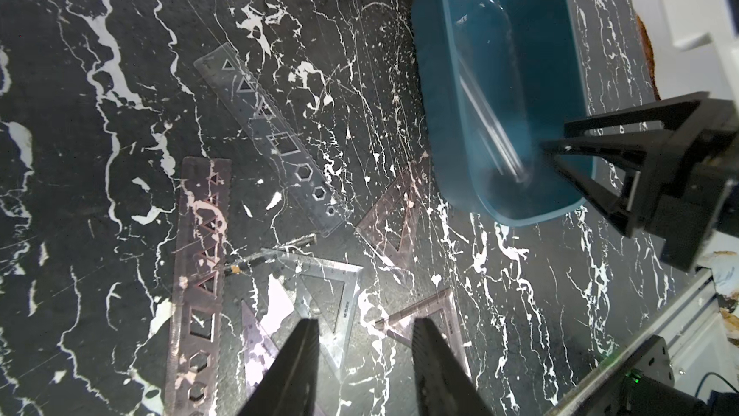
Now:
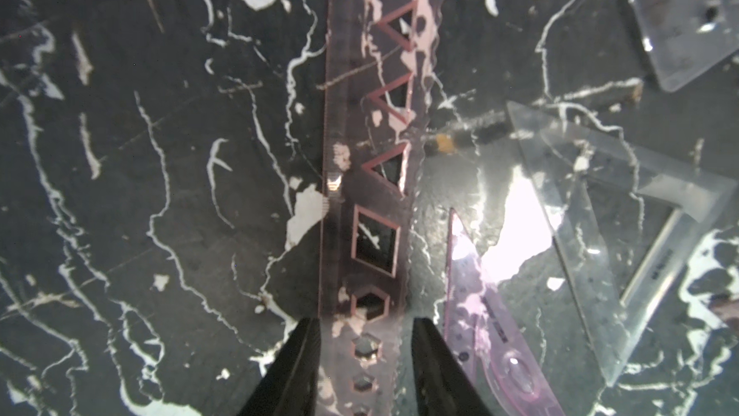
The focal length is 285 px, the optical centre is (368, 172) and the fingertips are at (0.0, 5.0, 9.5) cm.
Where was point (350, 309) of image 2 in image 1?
[186, 367]
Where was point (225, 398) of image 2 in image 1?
out of view
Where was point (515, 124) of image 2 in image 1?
[266, 257]
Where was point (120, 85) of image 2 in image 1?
[62, 263]
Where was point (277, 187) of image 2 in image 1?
[147, 303]
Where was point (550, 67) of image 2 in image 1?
[277, 233]
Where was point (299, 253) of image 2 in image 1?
[157, 338]
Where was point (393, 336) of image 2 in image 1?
[213, 380]
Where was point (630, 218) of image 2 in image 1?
[327, 290]
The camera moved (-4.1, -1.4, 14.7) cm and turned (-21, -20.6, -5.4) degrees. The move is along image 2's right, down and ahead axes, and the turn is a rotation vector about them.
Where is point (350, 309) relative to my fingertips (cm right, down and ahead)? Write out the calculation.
Match in image 1: (186, 367)
Lens distortion: small, but non-square pixels can throw off triangulation
Depth by eye ~ 10.3 cm
Right of the camera ~ -0.7 cm
Down from the camera ~ 4.6 cm
From the fingertips = (right, down, depth) - fingertips = (-0.7, 4.6, 10.3) - (0.0, 5.0, 9.5) = (-0.7, -0.4, 0.8) cm
Between the fingers? maybe
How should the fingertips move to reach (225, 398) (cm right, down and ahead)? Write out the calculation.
Match in image 1: out of view, so can't triangulate
Depth by eye ~ 11.1 cm
Right of the camera ~ -5.6 cm
Down from the camera ~ 8.3 cm
From the fingertips = (right, down, depth) - fingertips = (-5.6, 8.3, 11.1) - (0.0, 5.0, 9.5) = (-5.6, 3.3, 1.6) cm
Between the fingers? no
